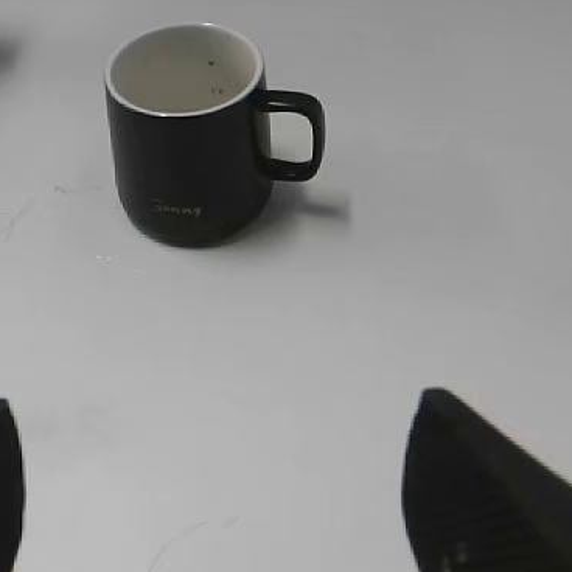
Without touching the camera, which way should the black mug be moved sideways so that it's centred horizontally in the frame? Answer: Right.
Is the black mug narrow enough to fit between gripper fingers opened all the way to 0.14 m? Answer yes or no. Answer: Yes.
